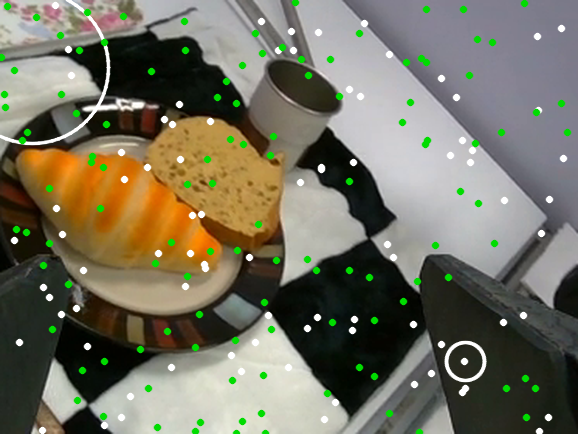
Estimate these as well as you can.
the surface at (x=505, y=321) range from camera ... 4.0in
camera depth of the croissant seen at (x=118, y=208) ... 15.4in
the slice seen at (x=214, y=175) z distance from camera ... 18.8in
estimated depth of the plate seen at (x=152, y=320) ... 15.9in
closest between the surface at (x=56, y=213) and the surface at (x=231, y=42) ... the surface at (x=56, y=213)
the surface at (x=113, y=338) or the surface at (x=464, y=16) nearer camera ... the surface at (x=113, y=338)
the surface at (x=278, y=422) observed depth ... 16.6in
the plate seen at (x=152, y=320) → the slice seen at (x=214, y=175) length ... 5.1in
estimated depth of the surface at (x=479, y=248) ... 27.2in
